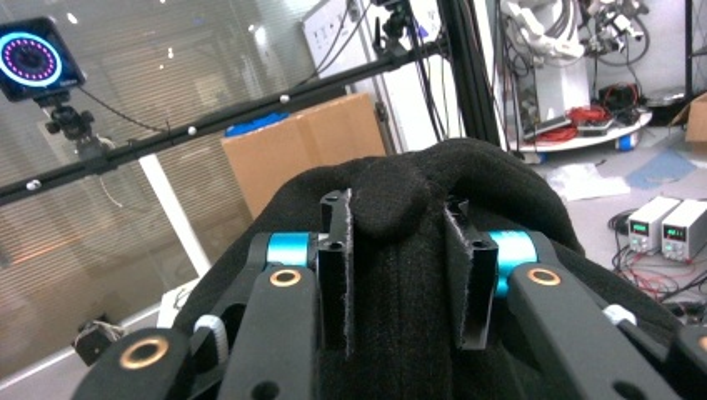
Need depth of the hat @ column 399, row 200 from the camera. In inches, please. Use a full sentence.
In camera coordinates, the hat @ column 399, row 200 has a depth of 3.7 in.
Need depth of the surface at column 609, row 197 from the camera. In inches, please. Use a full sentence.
In camera coordinates, the surface at column 609, row 197 has a depth of 74.9 in.
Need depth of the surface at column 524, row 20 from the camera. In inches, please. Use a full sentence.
In camera coordinates, the surface at column 524, row 20 has a depth of 89.4 in.
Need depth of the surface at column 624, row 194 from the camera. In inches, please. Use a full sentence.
In camera coordinates, the surface at column 624, row 194 has a depth of 74.5 in.
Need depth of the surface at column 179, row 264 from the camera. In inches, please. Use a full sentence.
In camera coordinates, the surface at column 179, row 264 has a depth of 91.9 in.
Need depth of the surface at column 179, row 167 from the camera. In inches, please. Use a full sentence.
In camera coordinates, the surface at column 179, row 167 has a depth of 86.7 in.
